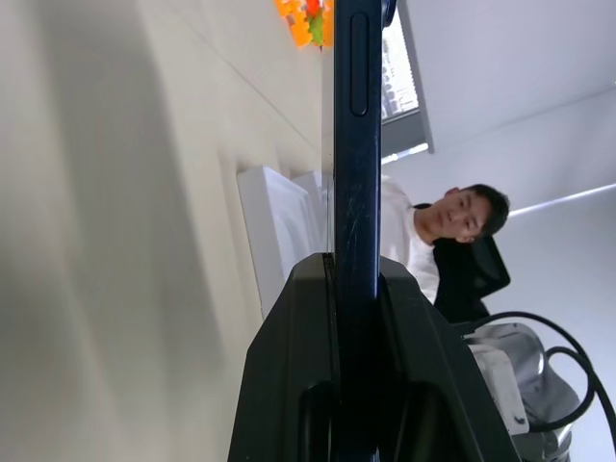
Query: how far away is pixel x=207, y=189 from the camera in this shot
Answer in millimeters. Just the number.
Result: 201
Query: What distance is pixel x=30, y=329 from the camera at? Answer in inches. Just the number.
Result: 3.8
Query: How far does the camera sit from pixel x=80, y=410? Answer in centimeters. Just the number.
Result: 10.4
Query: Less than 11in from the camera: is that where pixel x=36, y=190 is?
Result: yes
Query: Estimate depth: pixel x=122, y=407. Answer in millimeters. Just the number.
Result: 117
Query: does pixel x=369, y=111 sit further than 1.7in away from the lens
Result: yes
